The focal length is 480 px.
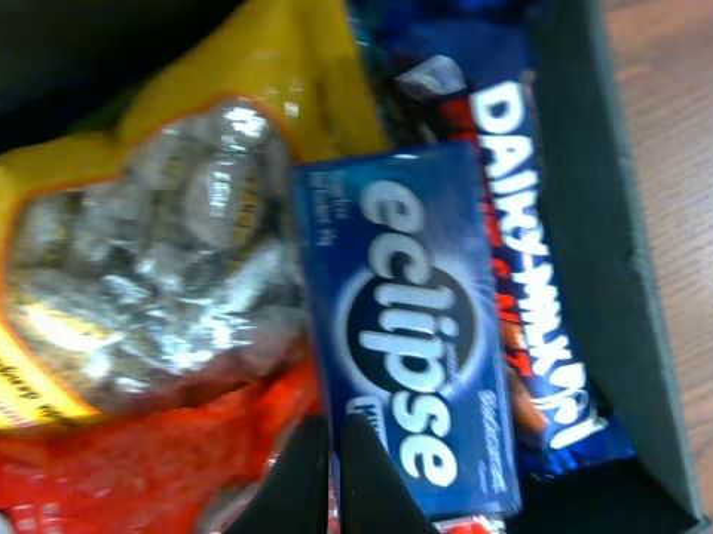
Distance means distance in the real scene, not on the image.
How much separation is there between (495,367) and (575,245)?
5.1 cm

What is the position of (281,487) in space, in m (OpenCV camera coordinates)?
(-0.010, 0.029, 0.063)

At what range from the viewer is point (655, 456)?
5.61 inches

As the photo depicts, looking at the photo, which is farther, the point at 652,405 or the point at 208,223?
the point at 652,405

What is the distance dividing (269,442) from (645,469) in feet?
0.385

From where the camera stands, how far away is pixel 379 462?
0.235 ft

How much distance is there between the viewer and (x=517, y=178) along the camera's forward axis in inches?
4.15

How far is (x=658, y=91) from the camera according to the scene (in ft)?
0.630

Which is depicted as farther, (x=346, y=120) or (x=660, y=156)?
(x=660, y=156)

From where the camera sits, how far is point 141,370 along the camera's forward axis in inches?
4.42

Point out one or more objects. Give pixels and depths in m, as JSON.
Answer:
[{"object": "Dairy Milk bar", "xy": [544, 267], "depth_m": 0.115}, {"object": "blue Eclipse pack", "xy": [410, 327], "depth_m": 0.096}, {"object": "red packet", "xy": [121, 475], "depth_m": 0.108}]

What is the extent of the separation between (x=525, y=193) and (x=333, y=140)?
0.044 metres

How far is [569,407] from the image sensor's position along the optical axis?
0.135 m

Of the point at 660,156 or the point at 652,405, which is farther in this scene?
the point at 660,156

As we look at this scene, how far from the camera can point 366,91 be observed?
0.347 feet

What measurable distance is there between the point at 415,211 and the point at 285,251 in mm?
34

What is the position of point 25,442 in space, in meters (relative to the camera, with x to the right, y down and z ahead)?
(-0.078, 0.042, 0.109)

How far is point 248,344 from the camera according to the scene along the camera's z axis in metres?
0.119
